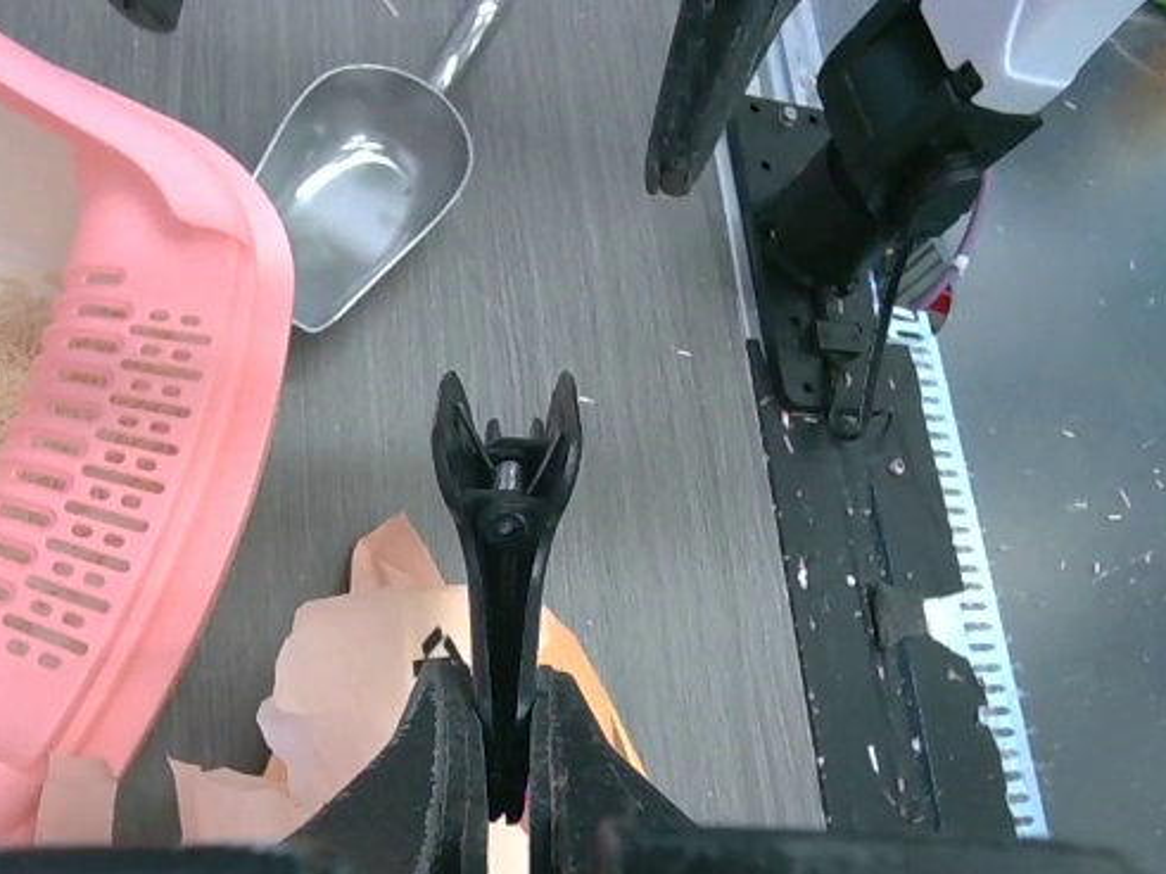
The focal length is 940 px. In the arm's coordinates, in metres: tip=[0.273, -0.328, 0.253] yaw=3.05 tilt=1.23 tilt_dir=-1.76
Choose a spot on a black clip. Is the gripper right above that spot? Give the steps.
Black clip: at (504, 485)
Where the gripper would land: (503, 689)
Error right in the picture ≈ -0.002 m
Error up in the picture ≈ 0.032 m
Picture right, in the arm's axes = (cos(yaw), sin(yaw)) = (cos(3.05), sin(3.05)) = (-0.996, 0.091)
Picture up, in the arm's axes = (-sin(yaw), cos(yaw)) = (-0.091, -0.996)
Move = error right × picture right + error up × picture up = -0.002 × (-0.996, 0.091) + 0.032 × (-0.091, -0.996) = (-0.001, -0.032) m
Target = tip + move = (0.273, -0.328) + (-0.001, -0.032) = (0.272, -0.360) m
Distance to move = √((-0.001)² + (-0.032)²) = 0.032 m
Lined up (within 0.02 m)? 0.032 ≥ 0.02, so no
